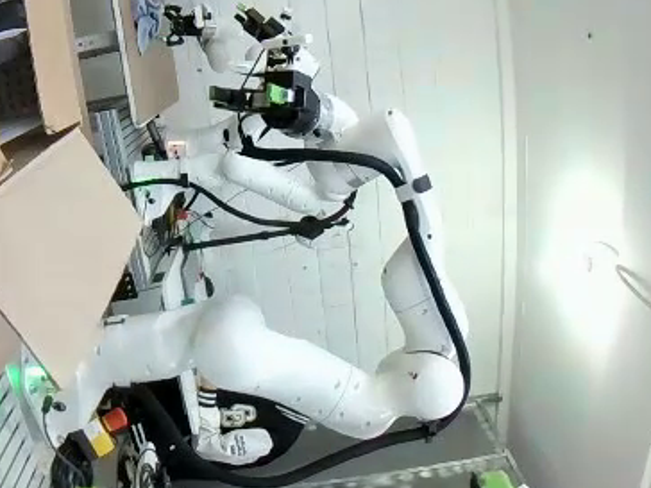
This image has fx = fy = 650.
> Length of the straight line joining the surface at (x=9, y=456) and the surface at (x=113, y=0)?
1.42 metres.
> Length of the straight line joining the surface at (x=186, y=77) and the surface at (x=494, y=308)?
2.21 metres.
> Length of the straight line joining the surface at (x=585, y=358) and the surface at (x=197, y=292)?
1.85 metres.
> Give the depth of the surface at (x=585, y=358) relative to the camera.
2.94 metres.
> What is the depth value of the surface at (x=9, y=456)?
0.83 metres.
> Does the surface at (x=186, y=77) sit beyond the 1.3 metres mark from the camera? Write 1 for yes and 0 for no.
1
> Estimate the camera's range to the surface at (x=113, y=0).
1.78 metres.
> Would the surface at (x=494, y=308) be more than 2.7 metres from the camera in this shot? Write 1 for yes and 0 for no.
1
